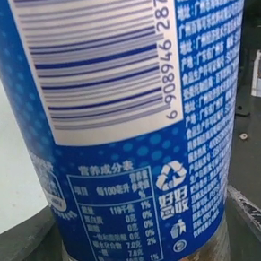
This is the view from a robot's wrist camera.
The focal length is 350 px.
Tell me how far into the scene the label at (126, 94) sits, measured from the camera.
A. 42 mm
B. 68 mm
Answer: B
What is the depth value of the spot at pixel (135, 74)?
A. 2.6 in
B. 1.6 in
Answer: A
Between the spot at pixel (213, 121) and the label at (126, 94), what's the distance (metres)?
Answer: 0.024 m.
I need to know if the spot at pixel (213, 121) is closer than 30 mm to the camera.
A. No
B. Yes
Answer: A
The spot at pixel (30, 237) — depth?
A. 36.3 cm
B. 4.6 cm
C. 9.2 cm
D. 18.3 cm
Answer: C
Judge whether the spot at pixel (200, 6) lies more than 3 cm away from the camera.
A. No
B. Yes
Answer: B
